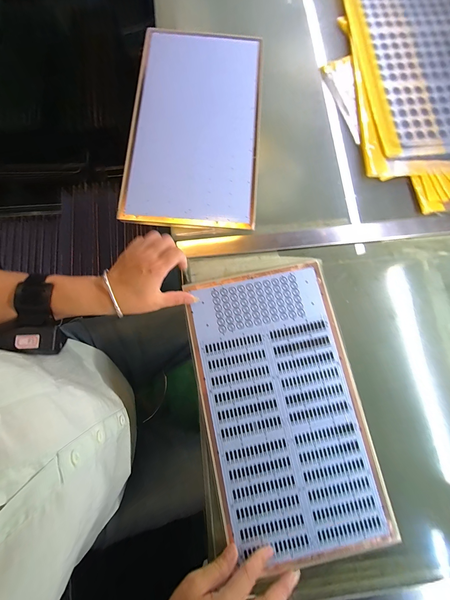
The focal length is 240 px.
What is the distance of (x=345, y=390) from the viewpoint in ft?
1.163

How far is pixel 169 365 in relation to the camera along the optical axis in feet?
1.787

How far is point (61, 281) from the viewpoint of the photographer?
1.010 feet

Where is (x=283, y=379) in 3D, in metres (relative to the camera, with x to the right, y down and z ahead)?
(0.087, 0.117, 0.356)

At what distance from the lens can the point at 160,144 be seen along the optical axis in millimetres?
410

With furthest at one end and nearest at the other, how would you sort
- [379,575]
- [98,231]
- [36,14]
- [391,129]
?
[36,14] → [98,231] → [391,129] → [379,575]

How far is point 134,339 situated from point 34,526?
0.323 m

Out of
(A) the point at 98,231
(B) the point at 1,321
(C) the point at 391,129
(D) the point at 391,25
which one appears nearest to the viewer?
(B) the point at 1,321

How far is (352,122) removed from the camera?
428mm

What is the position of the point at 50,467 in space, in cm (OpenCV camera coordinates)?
(-14.5, 13.9, 20.0)

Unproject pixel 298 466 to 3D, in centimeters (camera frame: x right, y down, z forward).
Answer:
(10.3, 23.1, 33.6)

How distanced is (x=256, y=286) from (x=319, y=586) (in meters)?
0.396

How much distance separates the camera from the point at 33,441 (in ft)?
0.646

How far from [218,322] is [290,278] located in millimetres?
134

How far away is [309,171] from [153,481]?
2.153 feet

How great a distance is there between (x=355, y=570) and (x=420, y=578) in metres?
0.078

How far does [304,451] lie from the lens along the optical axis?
340 millimetres

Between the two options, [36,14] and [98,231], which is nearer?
[98,231]

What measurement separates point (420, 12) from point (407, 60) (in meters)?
0.129

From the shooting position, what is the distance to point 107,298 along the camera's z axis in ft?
1.022

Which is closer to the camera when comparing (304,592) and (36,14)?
(304,592)

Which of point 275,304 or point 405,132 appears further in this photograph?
point 405,132

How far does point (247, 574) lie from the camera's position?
28.9cm
